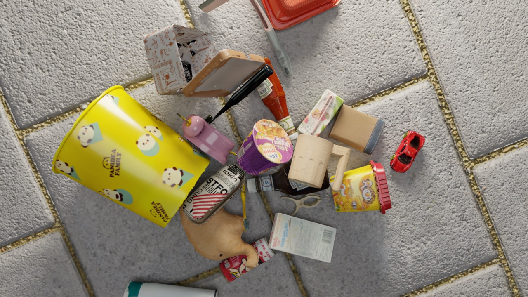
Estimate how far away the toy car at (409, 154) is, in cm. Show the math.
Endpoints: (418, 133), (395, 171)
Physical span: about 10.8 cm
Span in pixels = sqrt((418 - 395)^2 + (171 - 133)^2) = 44 px
Focal length: about 380 px
Distance from the camera = focal length * physical span / span in pixels = 380 * 10.8 / 44 = 93.3 cm
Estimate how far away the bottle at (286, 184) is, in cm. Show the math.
Endpoints: (246, 180), (329, 180)
Physical span: about 20.1 cm
Span in pixels = 329 - 246 = 83 px
Distance from the camera = focal length * physical span / span in pixels = 380 * 20.1 / 83 = 92.0 cm
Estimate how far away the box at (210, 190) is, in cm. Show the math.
Endpoints: (187, 217), (241, 168)
Physical span: about 16.5 cm
Span in pixels = sqrt((241 - 187)^2 + (217 - 168)^2) = 73 px
Distance from the camera = focal length * physical span / span in pixels = 380 * 16.5 / 73 = 85.9 cm
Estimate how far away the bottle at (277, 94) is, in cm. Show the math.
Endpoints: (264, 58), (297, 135)
Physical span: about 19.9 cm
Span in pixels = sqrt((297 - 264)^2 + (135 - 58)^2) = 84 px
Distance from the camera = focal length * physical span / span in pixels = 380 * 19.9 / 84 = 90.0 cm
